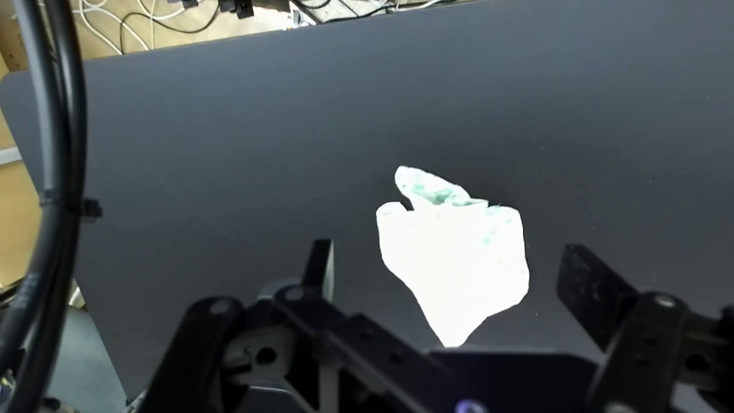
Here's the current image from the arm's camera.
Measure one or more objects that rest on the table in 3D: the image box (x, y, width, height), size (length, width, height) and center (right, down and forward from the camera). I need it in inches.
- white cloth: [376, 166, 153, 180], [7.6, 6.3, 2.0], [3.7, 2.3, 19.1] in

